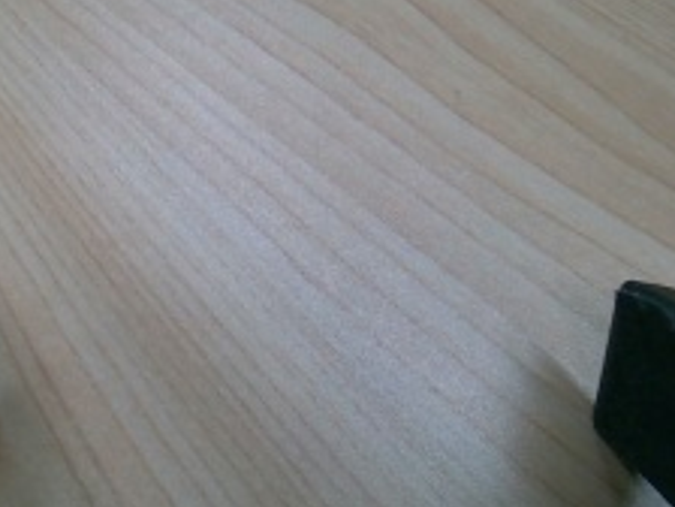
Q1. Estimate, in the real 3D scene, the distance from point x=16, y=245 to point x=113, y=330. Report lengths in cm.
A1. 2cm.

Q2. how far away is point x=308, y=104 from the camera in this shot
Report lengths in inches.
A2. 5in.

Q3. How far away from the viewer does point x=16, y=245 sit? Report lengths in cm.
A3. 10cm.

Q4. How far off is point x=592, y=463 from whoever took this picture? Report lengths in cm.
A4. 10cm.

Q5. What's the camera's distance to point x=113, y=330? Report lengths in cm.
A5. 10cm.

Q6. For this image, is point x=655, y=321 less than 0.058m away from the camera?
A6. No.

